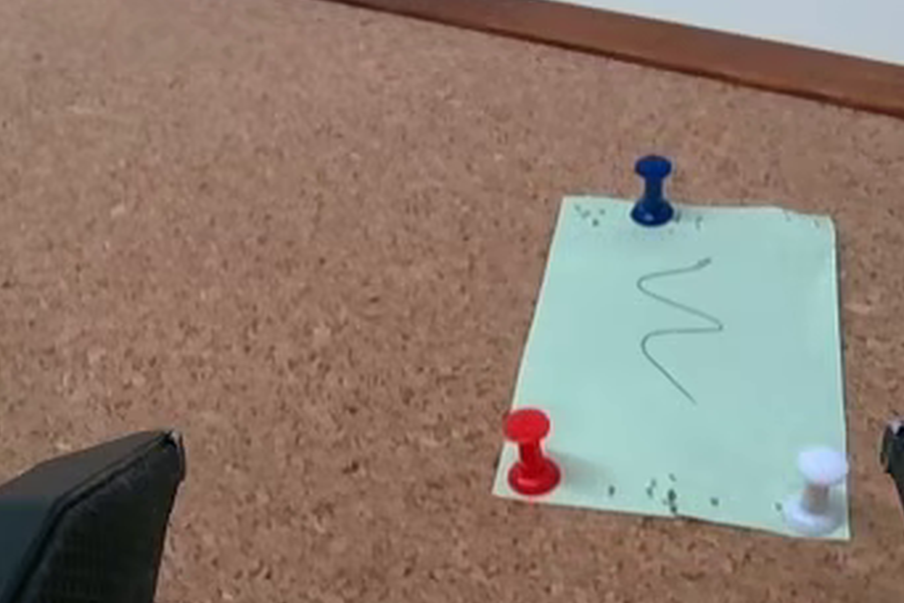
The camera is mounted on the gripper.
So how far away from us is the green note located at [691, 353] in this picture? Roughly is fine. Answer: 17 centimeters
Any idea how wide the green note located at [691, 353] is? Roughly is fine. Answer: 5 centimeters
